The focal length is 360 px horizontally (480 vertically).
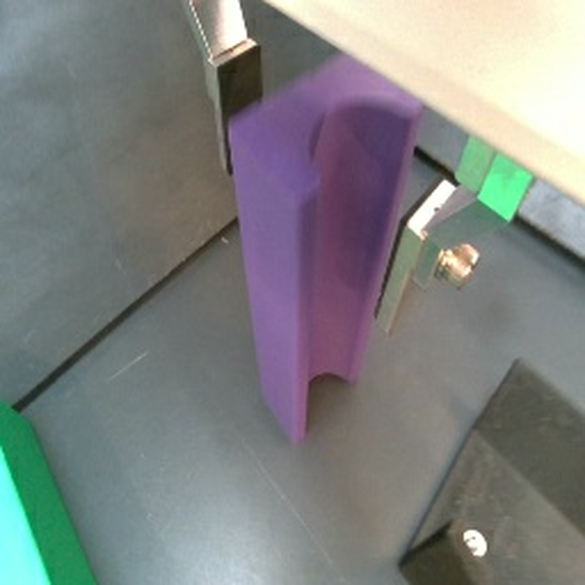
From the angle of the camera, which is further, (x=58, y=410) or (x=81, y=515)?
(x=58, y=410)

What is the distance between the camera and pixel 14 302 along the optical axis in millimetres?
221

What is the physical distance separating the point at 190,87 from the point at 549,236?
29.1 centimetres

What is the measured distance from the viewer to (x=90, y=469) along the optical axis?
21.3 cm

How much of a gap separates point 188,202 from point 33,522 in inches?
6.98

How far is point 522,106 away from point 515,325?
0.769ft

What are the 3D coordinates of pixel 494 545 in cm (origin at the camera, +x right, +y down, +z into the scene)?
(10.9, 9.8, 18.5)

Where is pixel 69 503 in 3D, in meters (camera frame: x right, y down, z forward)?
(-0.124, 0.090, 0.204)

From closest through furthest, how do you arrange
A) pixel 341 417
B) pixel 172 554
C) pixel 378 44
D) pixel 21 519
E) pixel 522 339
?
pixel 378 44, pixel 21 519, pixel 172 554, pixel 341 417, pixel 522 339

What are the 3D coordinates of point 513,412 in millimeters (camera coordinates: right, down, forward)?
(129, 50, 201)

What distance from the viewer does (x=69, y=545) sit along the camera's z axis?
0.18 metres

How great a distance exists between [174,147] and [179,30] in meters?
0.07

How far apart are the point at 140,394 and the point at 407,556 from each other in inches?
6.82

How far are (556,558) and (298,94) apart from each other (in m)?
0.21

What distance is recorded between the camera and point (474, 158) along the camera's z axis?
97 millimetres

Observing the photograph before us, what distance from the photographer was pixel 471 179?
9.9 centimetres

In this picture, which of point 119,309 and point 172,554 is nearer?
point 172,554

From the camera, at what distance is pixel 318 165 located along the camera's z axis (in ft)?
0.42

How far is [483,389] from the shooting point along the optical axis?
0.759ft

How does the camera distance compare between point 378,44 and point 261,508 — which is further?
point 261,508

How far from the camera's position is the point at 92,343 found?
0.25 metres

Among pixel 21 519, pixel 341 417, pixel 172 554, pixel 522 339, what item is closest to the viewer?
pixel 21 519

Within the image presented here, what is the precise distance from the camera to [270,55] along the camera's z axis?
30.4cm
